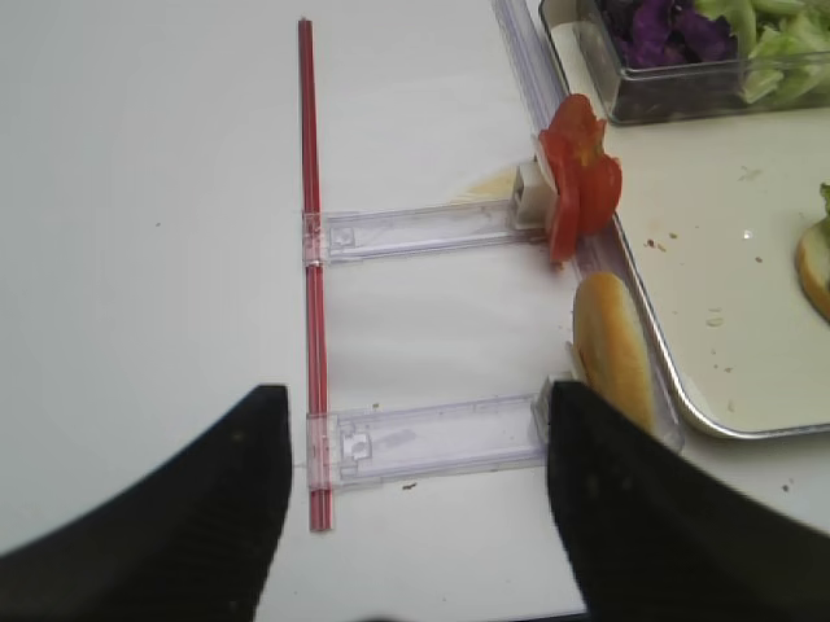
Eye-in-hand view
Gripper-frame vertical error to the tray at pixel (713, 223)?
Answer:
down 4.2 centimeters
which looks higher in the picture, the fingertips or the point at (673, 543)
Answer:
the fingertips
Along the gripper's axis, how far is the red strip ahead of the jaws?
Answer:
14.7 centimeters
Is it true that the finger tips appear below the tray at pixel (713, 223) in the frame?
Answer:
yes
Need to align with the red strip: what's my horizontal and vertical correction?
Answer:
left 4.6 centimeters, down 15.1 centimeters
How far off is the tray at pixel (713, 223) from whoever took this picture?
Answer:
40.0 centimeters
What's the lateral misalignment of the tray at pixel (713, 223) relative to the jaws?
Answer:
right 18.8 centimeters
